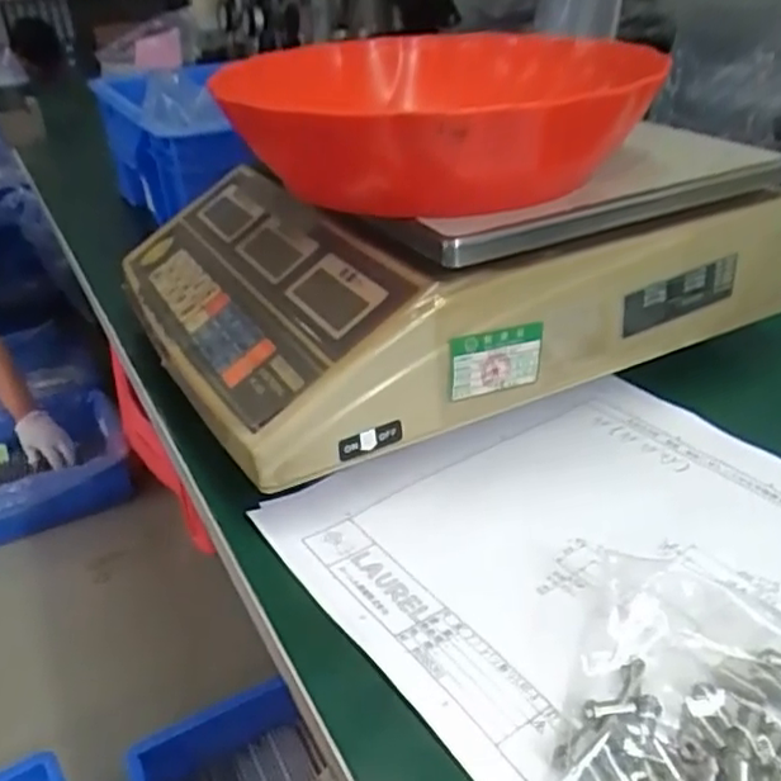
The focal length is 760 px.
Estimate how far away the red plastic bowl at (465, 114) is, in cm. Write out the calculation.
Edges: (207, 87), (660, 87)
Actual size: about 23.9 cm
Size in pixels = 660 - 207 = 453 px
Distance from the camera = focal length * actual size / size in pixels = 760 * 23.9 / 453 = 40.1 cm
